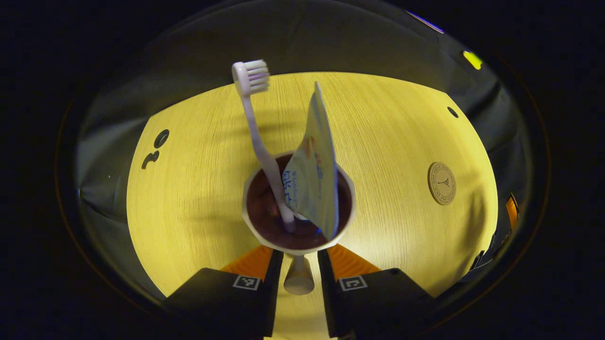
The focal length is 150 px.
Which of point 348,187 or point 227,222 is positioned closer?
point 348,187

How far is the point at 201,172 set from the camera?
0.675ft

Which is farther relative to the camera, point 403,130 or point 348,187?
point 403,130

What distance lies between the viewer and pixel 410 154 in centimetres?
21.8

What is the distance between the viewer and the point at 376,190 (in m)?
0.198

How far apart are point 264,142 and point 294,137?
46 mm

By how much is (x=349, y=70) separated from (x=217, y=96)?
0.323 meters

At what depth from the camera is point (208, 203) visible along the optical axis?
189 mm

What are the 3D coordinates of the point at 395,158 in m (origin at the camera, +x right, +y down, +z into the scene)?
(0.155, -0.028, 0.215)

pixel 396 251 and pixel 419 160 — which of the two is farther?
pixel 419 160

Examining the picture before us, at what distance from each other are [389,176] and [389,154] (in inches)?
1.74

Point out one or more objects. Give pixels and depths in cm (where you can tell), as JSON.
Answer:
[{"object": "cup", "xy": [298, 236]}, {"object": "desktop", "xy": [189, 189], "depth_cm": 19.6}, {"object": "toothbrush", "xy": [257, 137]}, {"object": "coaster", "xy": [442, 183]}]

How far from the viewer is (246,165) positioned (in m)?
0.210

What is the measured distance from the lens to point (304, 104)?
0.819 feet

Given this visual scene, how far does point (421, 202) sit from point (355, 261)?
0.625 ft

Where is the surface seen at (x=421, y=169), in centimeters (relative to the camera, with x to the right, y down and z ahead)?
(21.5, -0.8, 20.8)

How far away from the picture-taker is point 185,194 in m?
0.192

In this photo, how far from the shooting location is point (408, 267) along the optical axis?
0.152 metres
